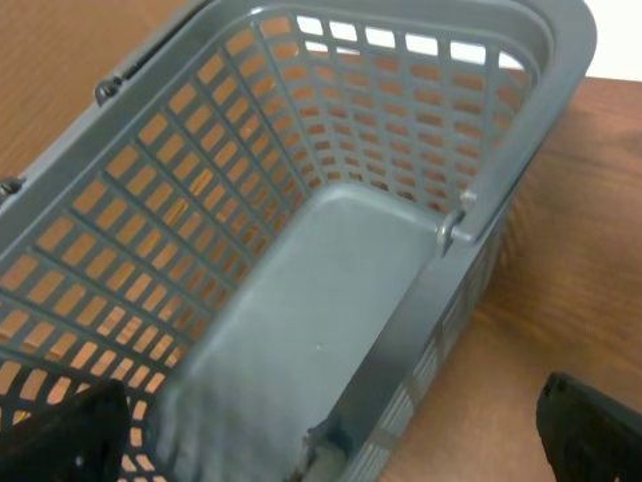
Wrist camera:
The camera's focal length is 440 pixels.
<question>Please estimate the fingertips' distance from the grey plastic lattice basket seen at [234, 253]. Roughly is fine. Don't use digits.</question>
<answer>Three hundred seventy-five millimetres</answer>
